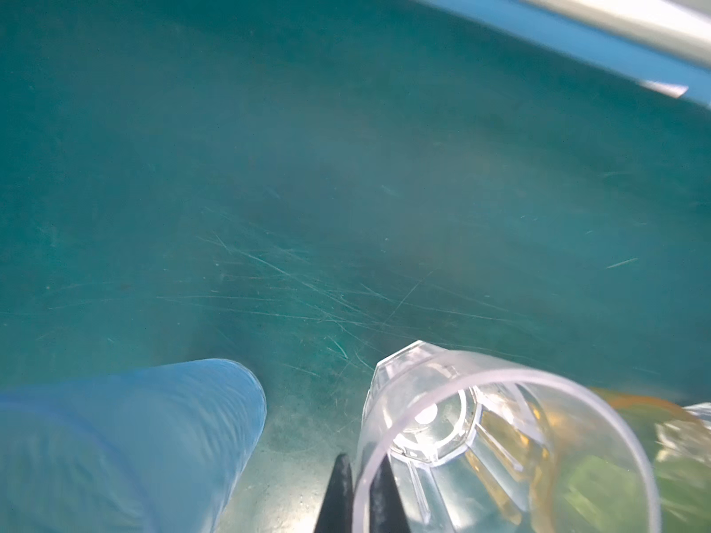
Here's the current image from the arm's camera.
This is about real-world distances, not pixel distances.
The point at x=318, y=467 lies at a distance from the point at x=401, y=175 of about 19.9 centimeters.
The picture puts the point at x=290, y=341 at a depth of 20.1 centimeters.
Looking through the camera, the point at x=404, y=109 is about 23.2 centimeters away.
Measured in 3D, the distance from the point at x=47, y=368 to the point at x=404, y=109 is 29.5 centimeters.
From where the picture was taken, the point at x=401, y=175 is about 22.4 centimeters away.
The point at x=12, y=267 and the point at x=290, y=341 are 18.9 centimeters apart.
